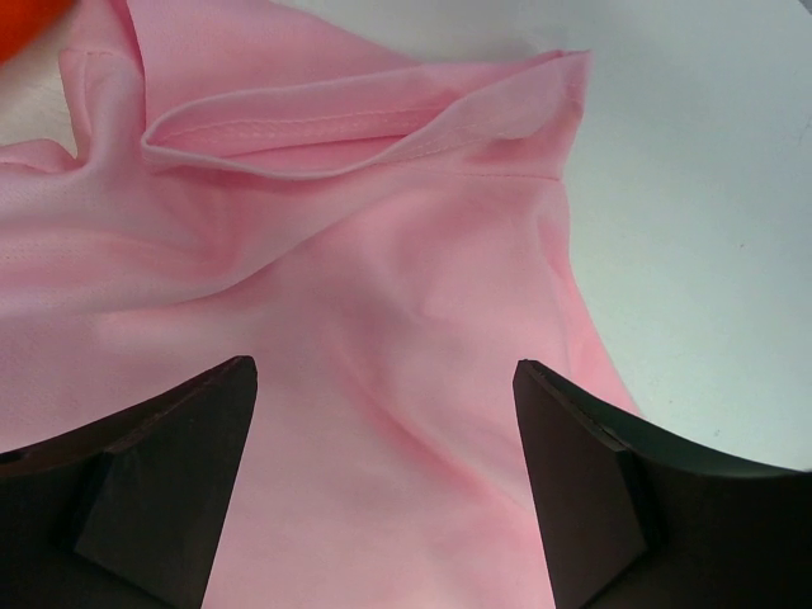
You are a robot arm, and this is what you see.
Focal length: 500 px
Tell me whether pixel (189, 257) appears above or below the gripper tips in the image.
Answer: above
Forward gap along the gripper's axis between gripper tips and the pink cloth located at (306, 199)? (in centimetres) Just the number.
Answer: 6.0
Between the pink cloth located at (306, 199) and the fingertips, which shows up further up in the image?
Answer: the pink cloth located at (306, 199)
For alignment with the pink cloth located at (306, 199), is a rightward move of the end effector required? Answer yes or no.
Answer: no
